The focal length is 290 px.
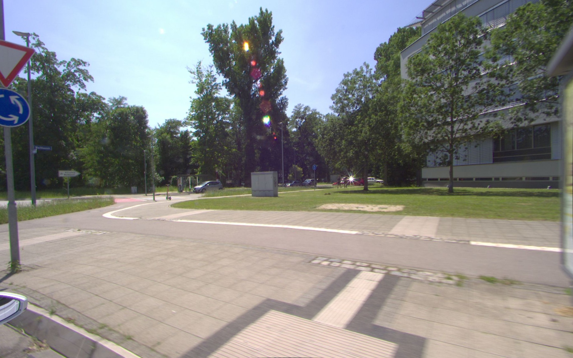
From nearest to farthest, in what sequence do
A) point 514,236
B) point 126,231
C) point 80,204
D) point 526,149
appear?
point 514,236, point 126,231, point 80,204, point 526,149

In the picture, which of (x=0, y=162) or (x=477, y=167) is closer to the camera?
(x=477, y=167)

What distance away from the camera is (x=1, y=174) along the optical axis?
38252 mm

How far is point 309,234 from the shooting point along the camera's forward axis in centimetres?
644

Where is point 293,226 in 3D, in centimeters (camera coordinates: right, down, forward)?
(17, 102, 742)

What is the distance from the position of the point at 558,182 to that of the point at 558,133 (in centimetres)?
339

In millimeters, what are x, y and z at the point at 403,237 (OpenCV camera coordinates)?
(2326, 1015, 5862)

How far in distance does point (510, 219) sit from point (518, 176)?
20.9 m

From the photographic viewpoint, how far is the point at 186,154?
61080mm

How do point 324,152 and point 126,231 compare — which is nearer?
point 126,231

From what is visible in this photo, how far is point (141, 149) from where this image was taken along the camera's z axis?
43082mm

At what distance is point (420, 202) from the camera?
1158 centimetres

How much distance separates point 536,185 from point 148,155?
45943 millimetres

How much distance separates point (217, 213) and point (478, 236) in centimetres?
806

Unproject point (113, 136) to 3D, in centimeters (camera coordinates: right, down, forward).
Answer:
(-2401, -647, 4069)

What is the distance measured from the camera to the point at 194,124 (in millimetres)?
51402

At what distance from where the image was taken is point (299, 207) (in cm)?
1132

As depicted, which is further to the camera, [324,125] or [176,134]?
[176,134]

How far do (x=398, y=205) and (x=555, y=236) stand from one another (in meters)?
5.35

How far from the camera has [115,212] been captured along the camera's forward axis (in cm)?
1269

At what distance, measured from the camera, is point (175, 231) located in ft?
24.3

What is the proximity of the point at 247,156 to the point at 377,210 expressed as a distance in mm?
49001

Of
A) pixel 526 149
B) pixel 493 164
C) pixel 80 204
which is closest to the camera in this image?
pixel 80 204
